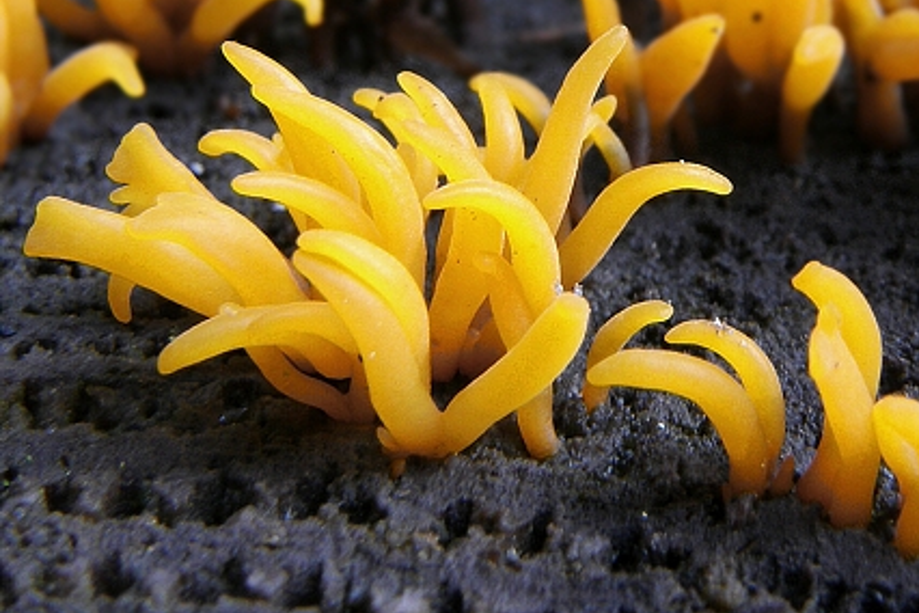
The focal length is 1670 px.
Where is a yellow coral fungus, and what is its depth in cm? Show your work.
Pixel: (382, 249)
Edge pixels: (26, 249), (725, 191)
Apparent size = √((725 − 26)² + (249 − 191)²) = 701 px
Actual size ≈ 2.2 cm
Distance = focal length × actual size / apparent size = 1670 × 2.2 / 701 = 5.2 cm
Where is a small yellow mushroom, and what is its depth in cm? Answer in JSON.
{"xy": [842, 396], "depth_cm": 4.8}
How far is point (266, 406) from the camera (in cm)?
5.4
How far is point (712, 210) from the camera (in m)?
0.067
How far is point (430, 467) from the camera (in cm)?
5.2
